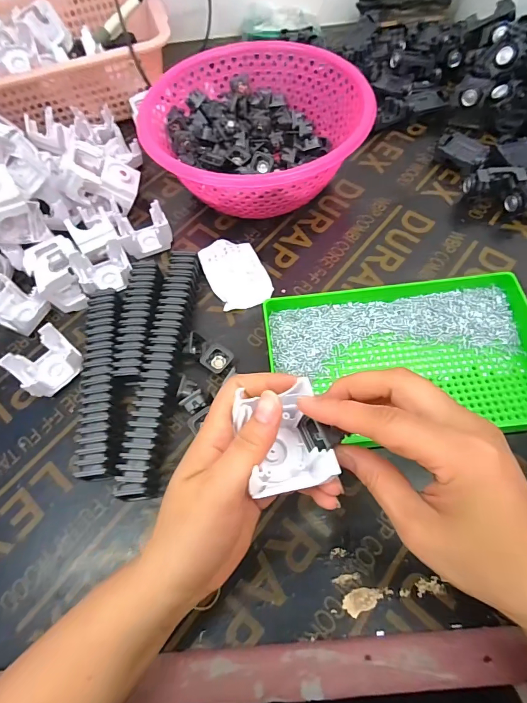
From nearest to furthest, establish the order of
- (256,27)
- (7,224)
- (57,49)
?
(7,224), (57,49), (256,27)

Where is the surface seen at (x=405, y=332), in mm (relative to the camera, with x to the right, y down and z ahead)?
(138, -18, 363)

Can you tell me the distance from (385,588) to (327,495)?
0.446ft

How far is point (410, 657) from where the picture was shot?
25.8cm

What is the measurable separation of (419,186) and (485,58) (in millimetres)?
206

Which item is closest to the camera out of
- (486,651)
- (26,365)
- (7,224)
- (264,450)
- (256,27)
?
(264,450)

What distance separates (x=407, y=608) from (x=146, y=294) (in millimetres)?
357

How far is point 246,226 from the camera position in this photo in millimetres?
460

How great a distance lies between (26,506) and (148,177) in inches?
16.60

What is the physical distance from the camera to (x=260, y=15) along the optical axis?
0.622 meters

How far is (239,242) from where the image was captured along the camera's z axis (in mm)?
446

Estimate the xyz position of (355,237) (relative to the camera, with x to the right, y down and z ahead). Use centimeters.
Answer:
(10.9, -13.5, 44.2)

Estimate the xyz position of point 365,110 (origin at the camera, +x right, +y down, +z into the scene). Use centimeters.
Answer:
(10.9, -25.7, 39.8)

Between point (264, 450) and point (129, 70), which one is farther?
point (129, 70)

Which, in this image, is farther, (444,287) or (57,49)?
(57,49)

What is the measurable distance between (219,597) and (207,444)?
15.8 cm

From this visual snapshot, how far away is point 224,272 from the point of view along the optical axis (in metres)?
0.418

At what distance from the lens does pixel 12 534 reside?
1.036 feet

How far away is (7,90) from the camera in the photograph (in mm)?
476

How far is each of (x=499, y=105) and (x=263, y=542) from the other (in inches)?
22.54

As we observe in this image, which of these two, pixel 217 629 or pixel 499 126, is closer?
pixel 217 629

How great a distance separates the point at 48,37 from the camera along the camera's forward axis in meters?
0.499

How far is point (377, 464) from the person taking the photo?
0.199m
